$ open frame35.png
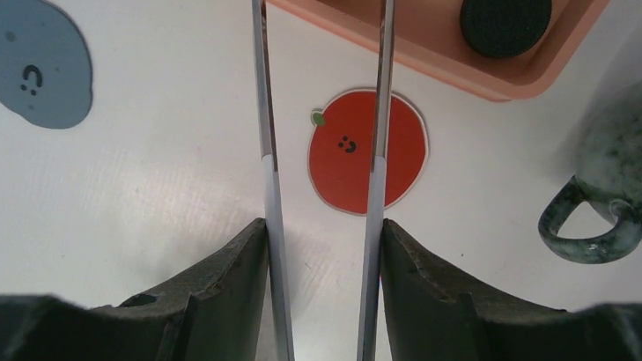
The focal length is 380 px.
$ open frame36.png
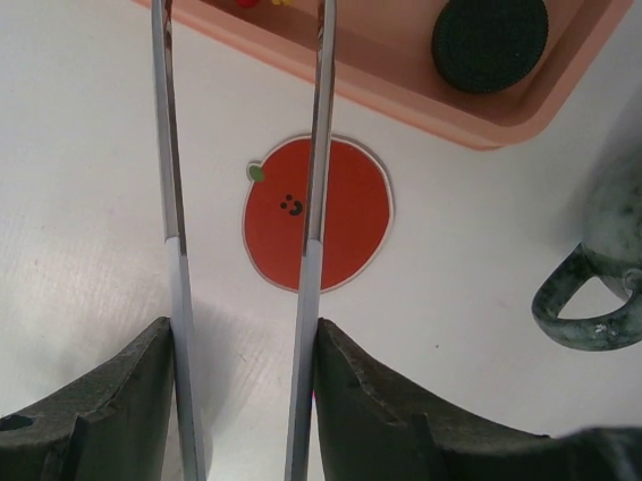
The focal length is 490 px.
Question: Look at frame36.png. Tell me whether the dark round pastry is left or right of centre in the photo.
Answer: right

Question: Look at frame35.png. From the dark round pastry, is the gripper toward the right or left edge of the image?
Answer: left

